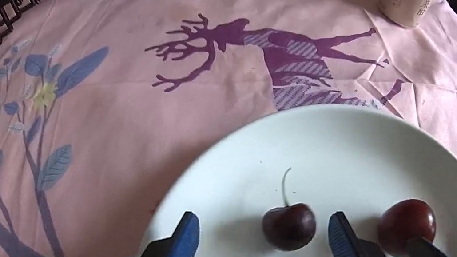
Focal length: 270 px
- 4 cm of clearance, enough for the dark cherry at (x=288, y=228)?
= Yep
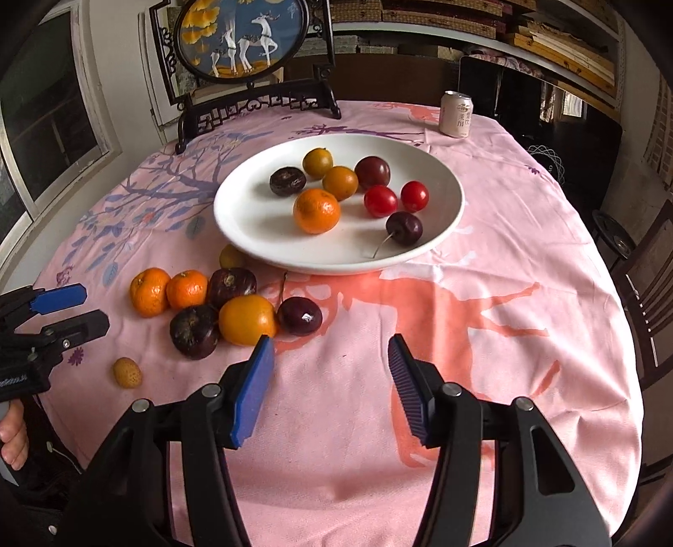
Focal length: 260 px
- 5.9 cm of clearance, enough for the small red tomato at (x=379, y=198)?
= Yep
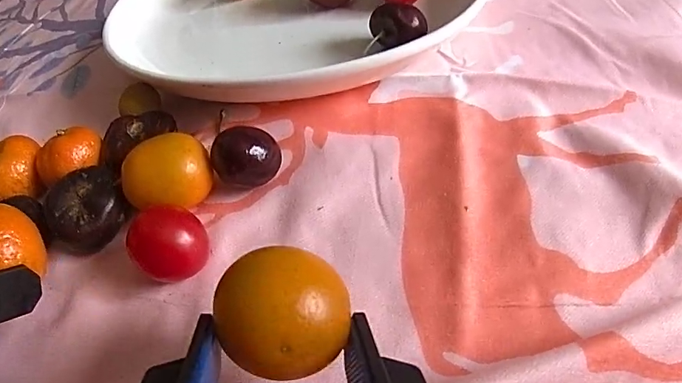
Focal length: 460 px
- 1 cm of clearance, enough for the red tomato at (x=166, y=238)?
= Nope
